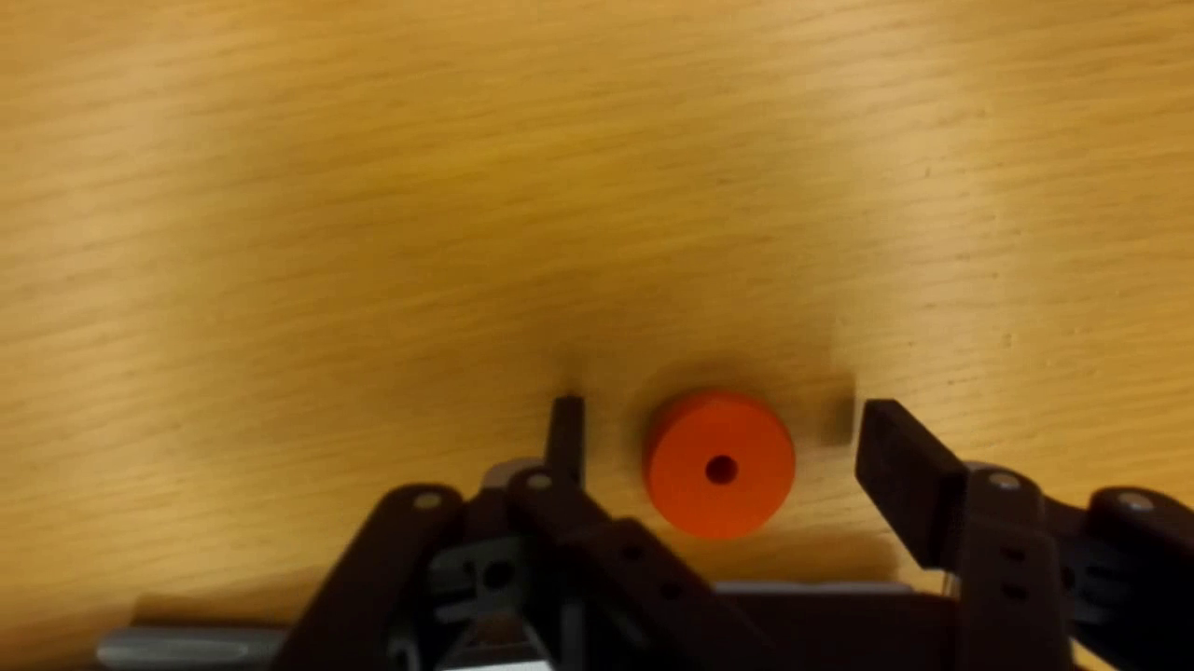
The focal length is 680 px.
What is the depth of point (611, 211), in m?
0.157
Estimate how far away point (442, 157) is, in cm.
15.1
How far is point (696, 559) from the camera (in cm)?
18.3
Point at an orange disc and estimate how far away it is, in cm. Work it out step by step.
Position in the image: (719, 467)
Endpoints: (645, 464), (794, 464)
Size in pixels = 794 - 645 = 149 px
True size ~ 3.6 cm
Distance from the camera = focal length * true size / size in pixels = 680 * 3.6 / 149 = 16.4 cm
